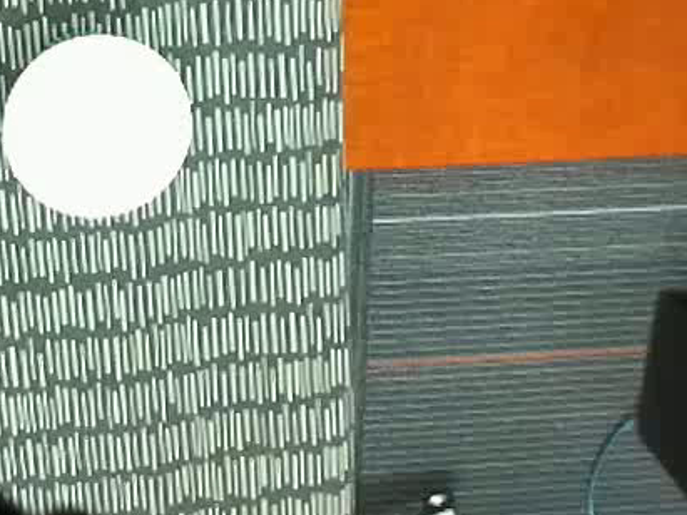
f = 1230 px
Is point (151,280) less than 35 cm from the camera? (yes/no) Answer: No.
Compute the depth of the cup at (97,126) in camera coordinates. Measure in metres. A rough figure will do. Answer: About 0.64 m.
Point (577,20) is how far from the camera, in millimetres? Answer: About 1534 mm.
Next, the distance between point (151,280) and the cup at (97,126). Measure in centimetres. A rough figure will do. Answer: About 18 cm.
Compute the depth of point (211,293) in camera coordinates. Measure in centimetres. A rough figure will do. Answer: About 81 cm.
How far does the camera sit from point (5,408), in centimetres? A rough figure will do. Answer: About 79 cm.
